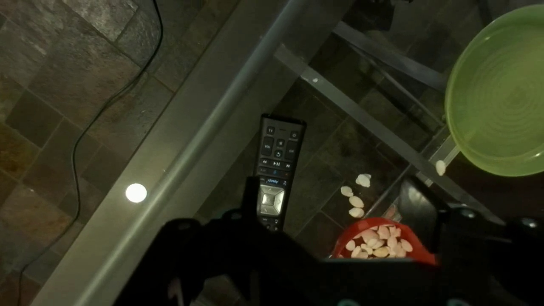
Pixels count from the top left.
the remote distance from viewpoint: 34.6 cm
